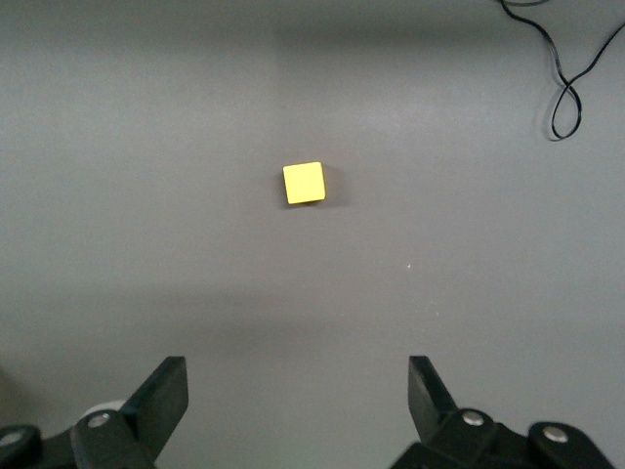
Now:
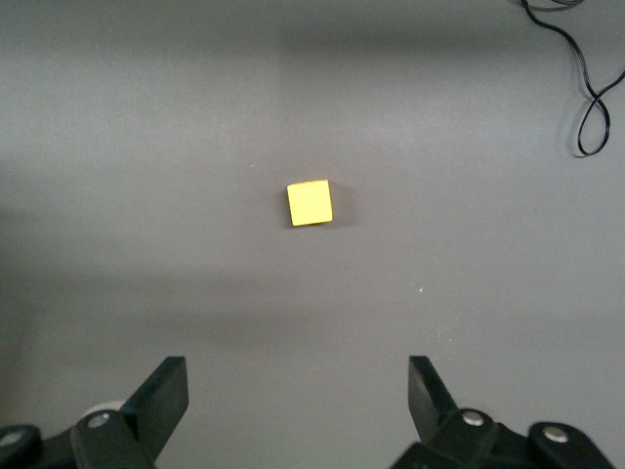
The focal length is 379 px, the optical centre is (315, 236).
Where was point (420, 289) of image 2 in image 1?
[408, 265]
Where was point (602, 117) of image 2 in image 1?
[574, 103]
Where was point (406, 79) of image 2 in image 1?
[393, 69]
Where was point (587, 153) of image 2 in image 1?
[561, 137]
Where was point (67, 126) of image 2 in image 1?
[80, 115]
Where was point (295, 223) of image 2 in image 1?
[290, 201]
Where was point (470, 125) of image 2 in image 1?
[452, 111]
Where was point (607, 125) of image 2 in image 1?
[579, 110]
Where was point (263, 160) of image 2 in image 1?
[261, 145]
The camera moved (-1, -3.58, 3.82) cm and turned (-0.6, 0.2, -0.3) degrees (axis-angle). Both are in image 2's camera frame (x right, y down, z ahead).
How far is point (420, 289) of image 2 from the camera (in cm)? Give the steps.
Match in image 1: (408, 265)
Lens distortion: small
Without the rotation = (408, 265) rotated by (0.6, -0.2, 0.3) degrees = (406, 261)
Parallax in y = 261 - 289 = -28 px
Pixels from centre = 261 - 236 = 25 px
Depth = (focal length * move down - pixels from centre * move ahead) / parallax = (379 * (-3.58) - 25 * 3.82) / (-28) = (-1356.82 - 95.5) / (-28) = -1452.32 / (-28) = 51.9 cm
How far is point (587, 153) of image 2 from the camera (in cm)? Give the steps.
Match in image 1: (561, 137)
Lens distortion: small
Without the rotation = (561, 137) rotated by (0.6, -0.2, 0.3) degrees = (560, 134)
Parallax in x = 560 - 587 = -27 px
Pixels from centre = 560 - 315 = 245 px
Depth = (focal length * move right - pixels from centre * move ahead) / parallax = (379 * (-1) - 245 * 3.82) / (-27) = (-379 - 935.9) / (-27) = -1314.9 / (-27) = 48.7 cm
